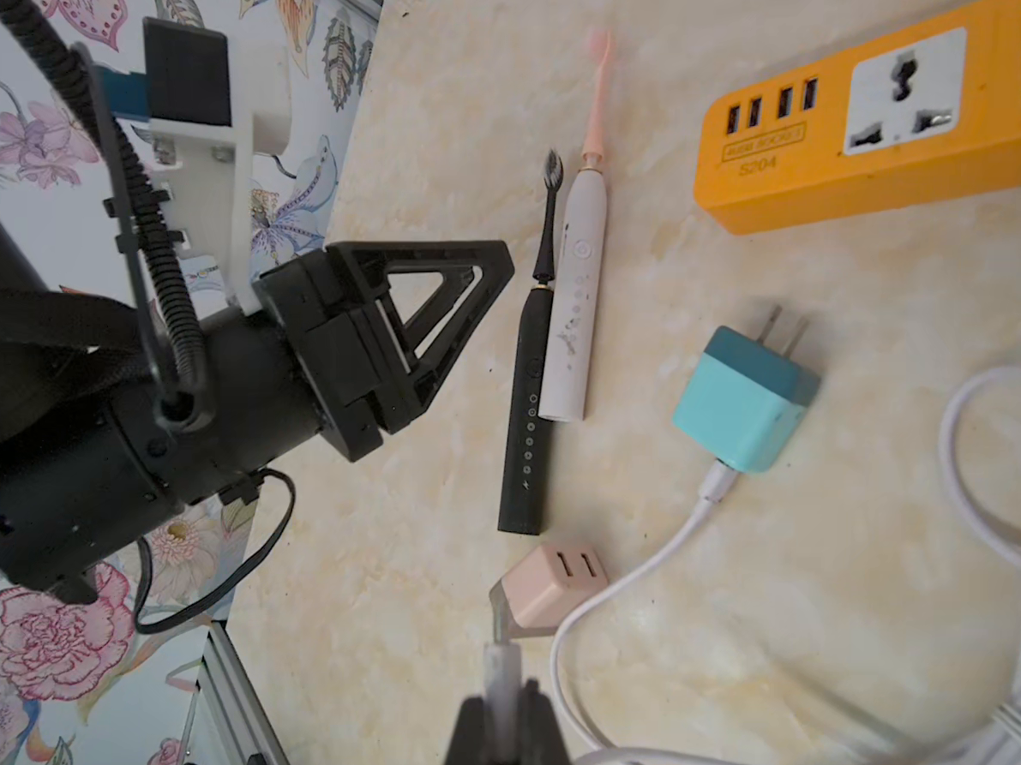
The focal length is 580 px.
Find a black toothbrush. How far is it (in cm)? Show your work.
Pixel: (531, 432)
Edge pixels: (519, 533), (559, 157)
Apparent size = √((559 - 519)² + (533 - 157)²) = 378 px
True size ≈ 21.3 cm
Depth = focal length · true size / apparent size = 580 · 21.3 / 378 = 32.7 cm
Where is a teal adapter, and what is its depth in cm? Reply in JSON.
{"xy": [747, 396], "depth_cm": 22.1}
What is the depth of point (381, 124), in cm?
58.1
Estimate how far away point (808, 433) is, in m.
0.231
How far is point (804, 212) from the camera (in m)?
0.235
